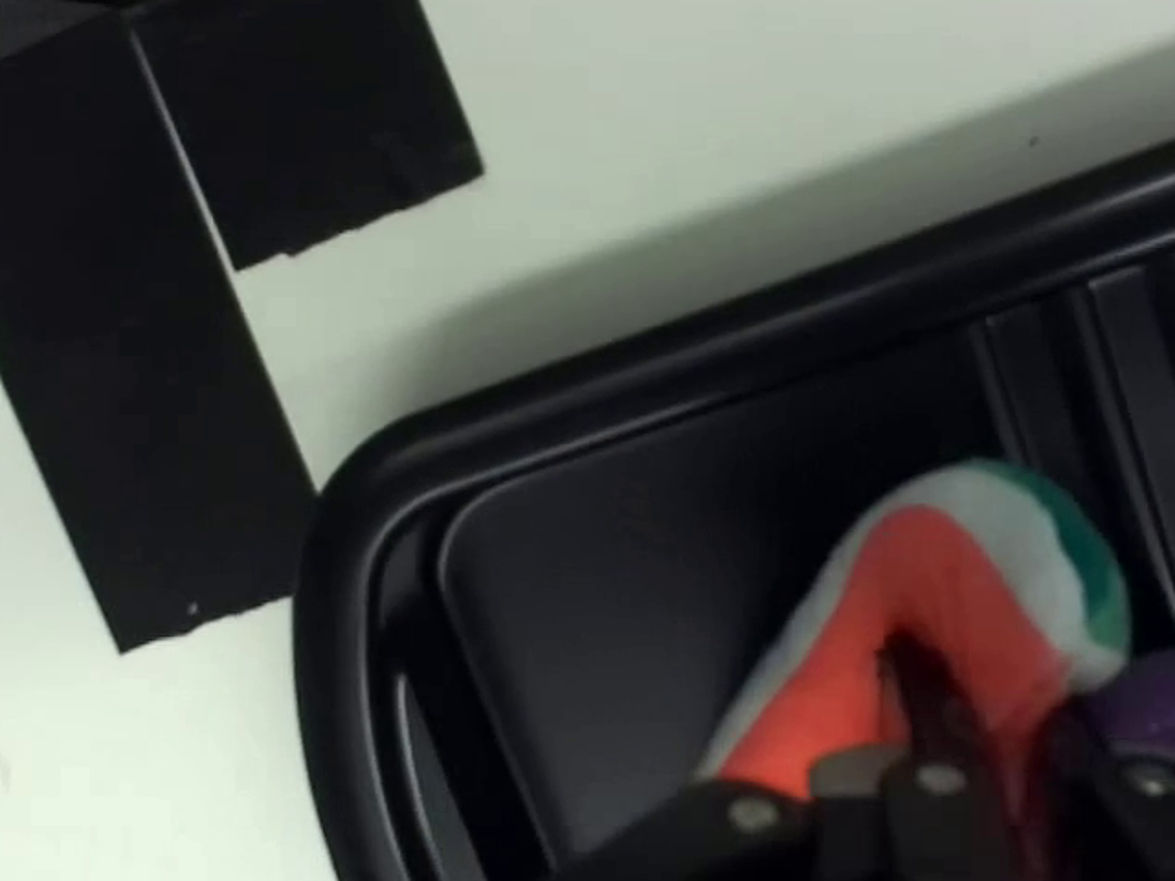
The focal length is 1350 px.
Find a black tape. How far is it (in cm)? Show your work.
Pixel: (41, 158)
Opposite edges: (3, 63), (237, 609)
Size in pixels = sqrt((237 - 3)^2 + (609 - 63)^2) = 594 px
Physical size ≈ 10.8 cm
Depth = focal length * physical size / size in pixels = 1350 * 10.8 / 594 = 24.5 cm
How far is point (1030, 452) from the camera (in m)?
0.232
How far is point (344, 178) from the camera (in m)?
0.241
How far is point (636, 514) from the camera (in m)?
0.244
